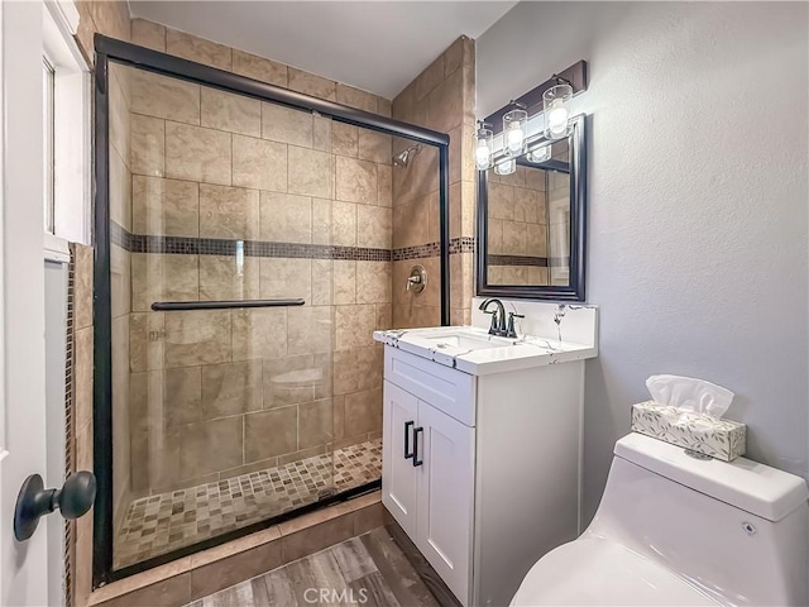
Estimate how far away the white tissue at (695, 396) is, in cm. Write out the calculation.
Opposite edges: (645, 383), (731, 403)
Real size ≈ 26.1 cm
Size in the image = √((731 − 645)² + (403 − 383)²) = 88 px
Focal length ≈ 360 px
Depth = focal length × real size / size in the image = 360 × 26.1 / 88 = 106.8 cm
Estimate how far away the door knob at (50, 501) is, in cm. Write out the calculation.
Opposite edges: (13, 514), (96, 478)
Real size ≈ 10.5 cm
Size in the image = √((96 − 13)² + (514 − 478)²) = 90 px
Depth = focal length × real size / size in the image = 360 × 10.5 / 90 = 42.0 cm
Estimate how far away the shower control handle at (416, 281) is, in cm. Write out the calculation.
Opposite edges: (416, 265), (416, 294)
Real size ≈ 17.6 cm
Size in the image = 294 − 265 = 29 px
Depth = focal length × real size / size in the image = 360 × 17.6 / 29 = 218.5 cm
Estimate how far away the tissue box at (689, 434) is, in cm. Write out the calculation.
Opposite edges: (631, 412), (746, 446)
Real size ≈ 32.9 cm
Size in the image = √((746 − 631)² + (446 − 412)²) = 120 px
Depth = focal length × real size / size in the image = 360 × 32.9 / 120 = 98.7 cm
